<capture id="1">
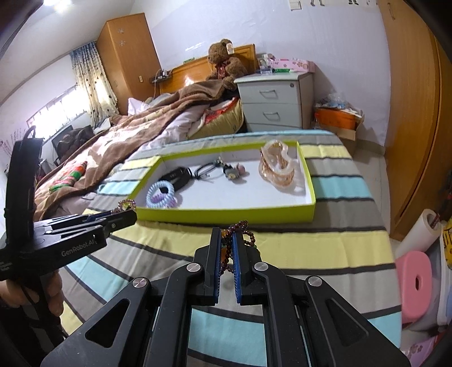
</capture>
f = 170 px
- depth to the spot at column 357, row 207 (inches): 7.1
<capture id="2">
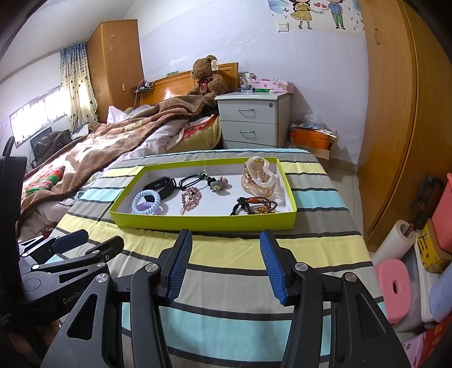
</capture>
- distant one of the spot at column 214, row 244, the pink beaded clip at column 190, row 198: pink beaded clip at column 190, row 198
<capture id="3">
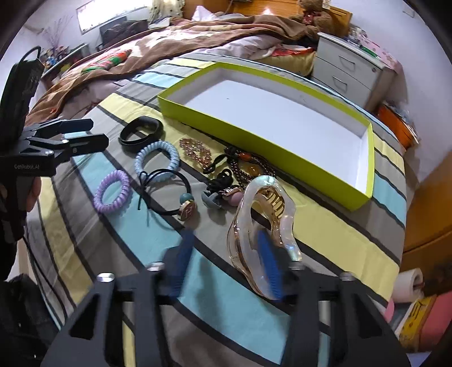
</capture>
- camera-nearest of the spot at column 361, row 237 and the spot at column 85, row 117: spot at column 361, row 237
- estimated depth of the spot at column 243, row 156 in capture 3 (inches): 6.7
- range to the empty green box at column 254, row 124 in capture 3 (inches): 8.2
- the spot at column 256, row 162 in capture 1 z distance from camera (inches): 12.0
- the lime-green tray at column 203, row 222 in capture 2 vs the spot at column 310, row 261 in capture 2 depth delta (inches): 1.7
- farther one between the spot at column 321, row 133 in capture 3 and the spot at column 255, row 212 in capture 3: spot at column 321, row 133 in capture 3
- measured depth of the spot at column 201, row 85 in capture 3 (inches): 10.0
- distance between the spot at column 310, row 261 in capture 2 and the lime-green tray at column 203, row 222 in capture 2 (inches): 5.5
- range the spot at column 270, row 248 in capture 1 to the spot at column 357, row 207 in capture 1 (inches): 5.2
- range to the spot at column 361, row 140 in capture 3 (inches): 7.8
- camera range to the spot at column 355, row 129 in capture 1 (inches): 33.4
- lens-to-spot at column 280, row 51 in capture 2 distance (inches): 38.8
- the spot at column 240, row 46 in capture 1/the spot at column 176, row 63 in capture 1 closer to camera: spot at column 240, row 46 in capture 1
